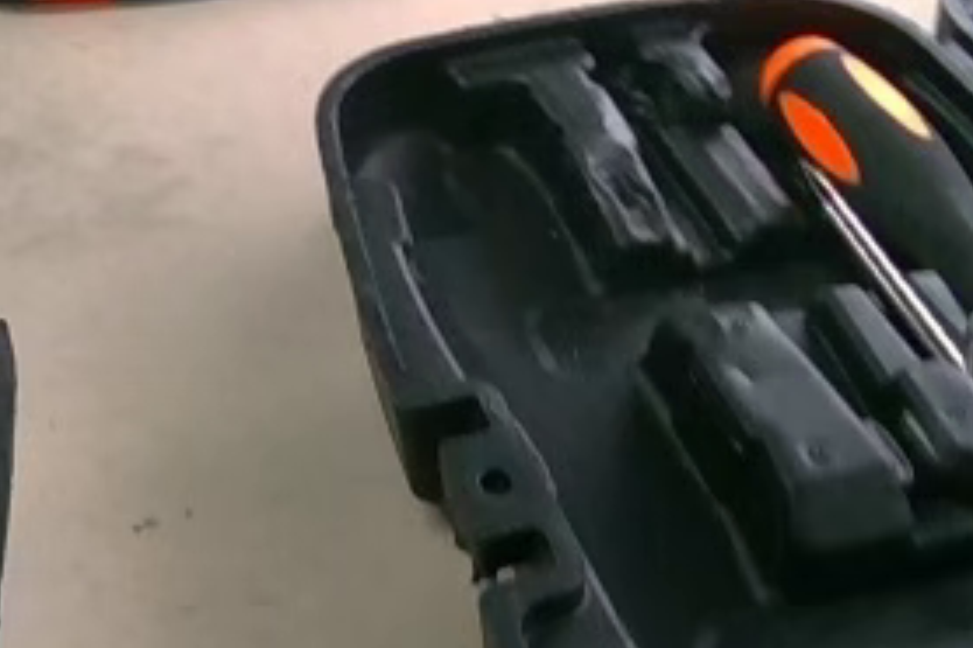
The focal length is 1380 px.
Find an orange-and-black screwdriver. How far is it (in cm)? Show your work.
Position in the image: (848, 117)
Endpoints: (863, 216), (943, 143)
Apparent size = √((943 - 863)² + (216 - 143)²) = 108 px
Actual size ≈ 2.2 cm
Depth = focal length × actual size / apparent size = 1380 × 2.2 / 108 = 28.1 cm
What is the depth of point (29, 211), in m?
0.30
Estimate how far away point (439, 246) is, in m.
0.27
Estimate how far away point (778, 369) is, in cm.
23.1
